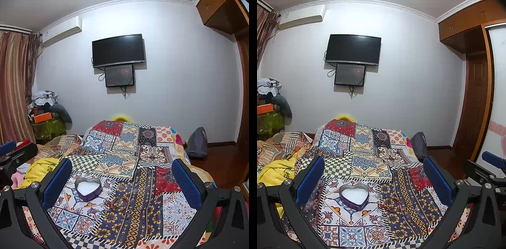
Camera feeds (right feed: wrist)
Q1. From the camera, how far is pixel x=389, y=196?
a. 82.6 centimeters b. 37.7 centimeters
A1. b.

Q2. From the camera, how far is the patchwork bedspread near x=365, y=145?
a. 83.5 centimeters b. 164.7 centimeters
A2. a.

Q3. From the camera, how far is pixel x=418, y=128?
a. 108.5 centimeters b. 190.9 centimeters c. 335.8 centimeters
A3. b.

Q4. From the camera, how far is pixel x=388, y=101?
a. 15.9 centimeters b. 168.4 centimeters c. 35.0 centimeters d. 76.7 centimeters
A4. b.

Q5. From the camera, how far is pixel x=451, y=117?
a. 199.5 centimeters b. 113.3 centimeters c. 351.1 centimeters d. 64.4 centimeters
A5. a.

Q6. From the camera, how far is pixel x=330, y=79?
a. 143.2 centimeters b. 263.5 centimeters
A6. a.

